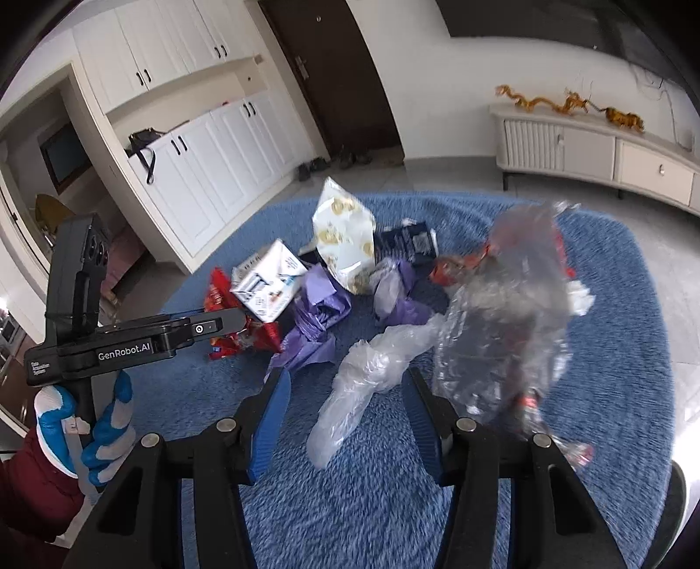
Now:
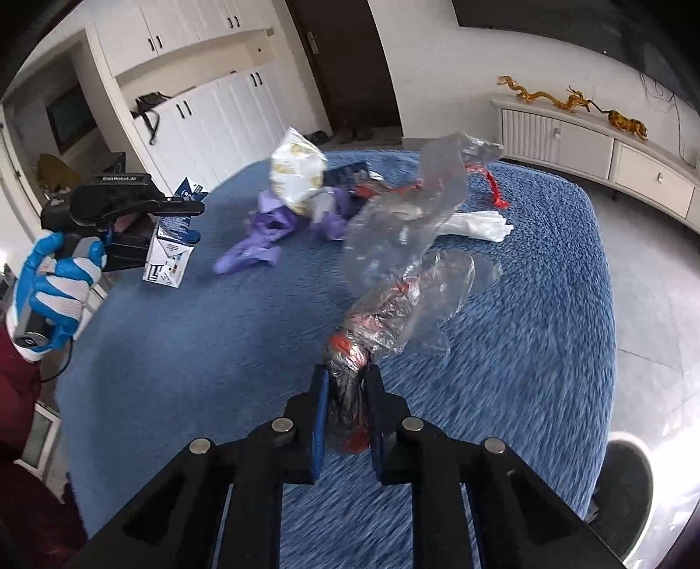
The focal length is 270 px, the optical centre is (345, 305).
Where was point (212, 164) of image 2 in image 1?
[213, 199]
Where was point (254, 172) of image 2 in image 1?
[269, 219]
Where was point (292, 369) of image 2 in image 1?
[394, 506]
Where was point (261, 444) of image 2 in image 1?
on the gripper
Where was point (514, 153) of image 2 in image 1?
[520, 165]
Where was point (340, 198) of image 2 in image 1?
[403, 272]
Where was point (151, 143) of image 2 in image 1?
[149, 182]
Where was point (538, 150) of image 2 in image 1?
[543, 159]
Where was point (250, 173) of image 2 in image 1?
[264, 220]
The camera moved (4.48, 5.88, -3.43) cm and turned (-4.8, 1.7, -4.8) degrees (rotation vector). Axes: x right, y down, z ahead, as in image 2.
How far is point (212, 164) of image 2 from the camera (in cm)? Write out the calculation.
Same point in image 1: (213, 199)
Lens distortion: too large to triangulate
Estimated depth ≈ 159.7 cm
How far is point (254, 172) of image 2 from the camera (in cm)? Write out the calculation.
Same point in image 1: (269, 219)
Lens distortion: too large to triangulate
Estimated depth ≈ 43.2 cm
